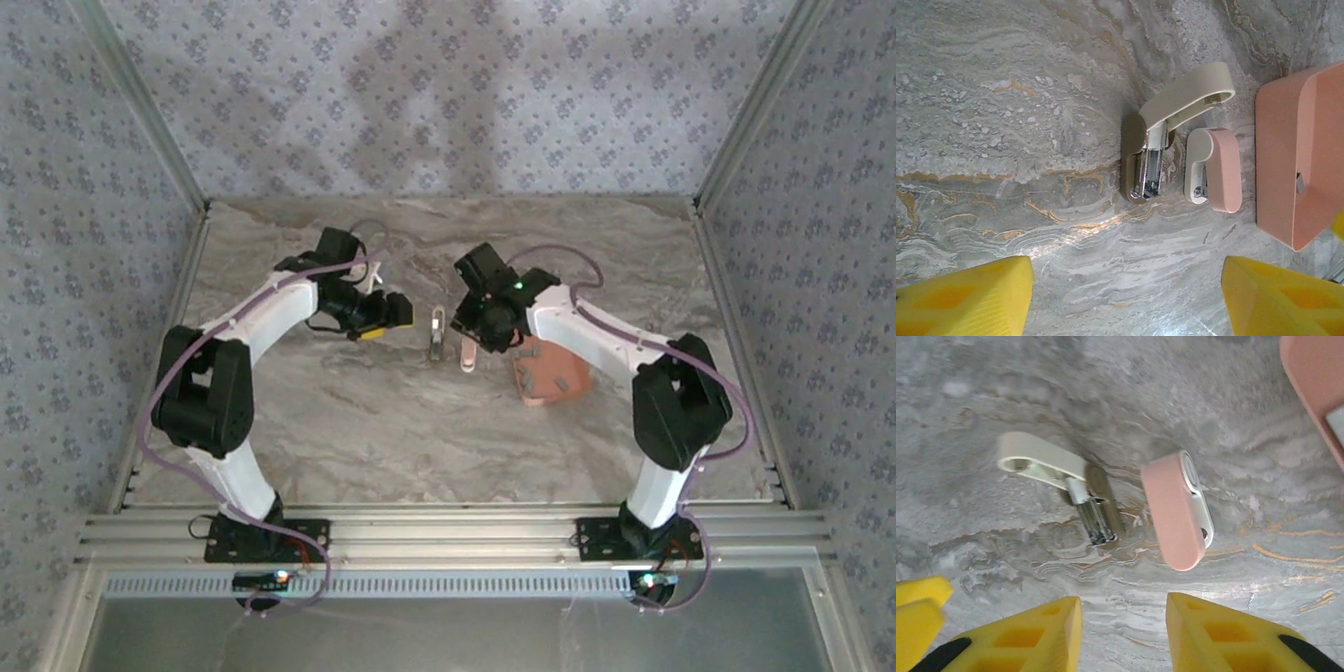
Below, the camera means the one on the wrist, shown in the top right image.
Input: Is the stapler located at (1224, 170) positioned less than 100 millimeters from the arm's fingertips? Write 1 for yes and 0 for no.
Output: 0
